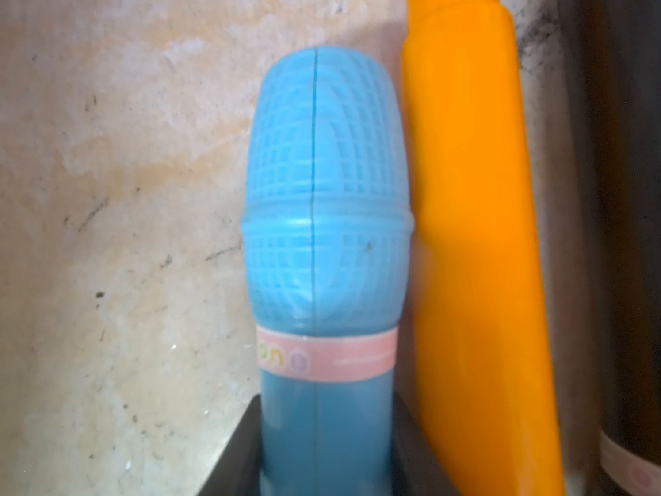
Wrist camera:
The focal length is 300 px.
Q1. what depth is the orange toy seen at [474, 219] at
I need it in metres. Tell me briefly.
A1. 0.08 meters from the camera.

Q2. what depth is the surface at [108, 336] at
I need it in metres. Tell me briefly.
A2. 0.11 meters from the camera.

Q3. what depth is the blue microphone seen at [327, 187] at
I need it in metres. Tell me briefly.
A3. 0.06 meters from the camera.

Q4. what depth is the surface at [498, 356] at
I need it in metres. Tell me briefly.
A4. 0.07 meters from the camera.

Q5. what depth is the surface at [544, 123] at
I need it in metres. Tell me briefly.
A5. 0.10 meters from the camera.

Q6. what depth is the surface at [584, 459] at
I need it in metres. Tell me briefly.
A6. 0.10 meters from the camera.

